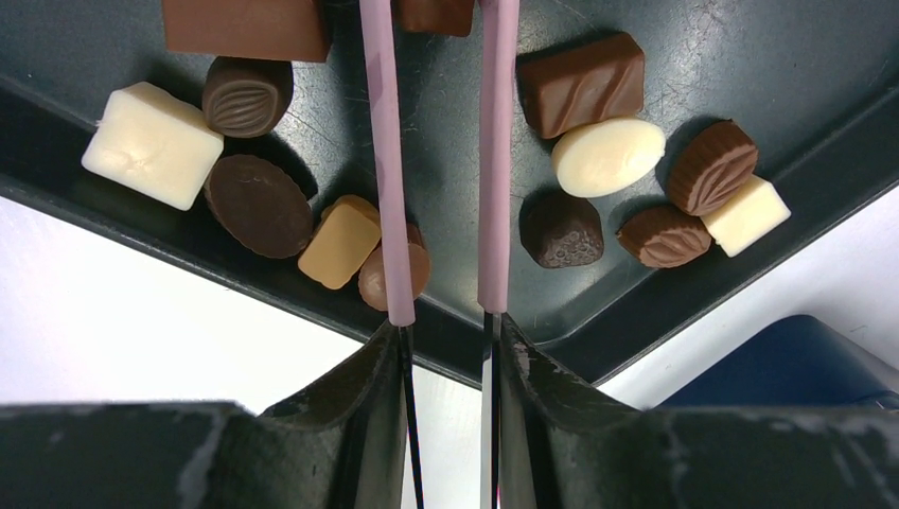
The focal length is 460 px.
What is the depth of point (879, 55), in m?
0.158
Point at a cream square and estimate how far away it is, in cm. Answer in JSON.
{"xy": [754, 212], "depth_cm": 17.5}
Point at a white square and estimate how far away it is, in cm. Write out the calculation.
Location: (154, 148)
Opposite edges: (136, 190), (176, 99)
Size in pixels = sqrt((176 - 136)^2 + (190 - 99)^2) = 99 px
Real size: about 2.8 cm
Distance = focal length * real size / size in pixels = 460 * 2.8 / 99 = 13.0 cm
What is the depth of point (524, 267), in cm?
19.6
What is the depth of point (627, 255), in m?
0.201
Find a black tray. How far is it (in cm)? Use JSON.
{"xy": [785, 66], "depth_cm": 15.4}
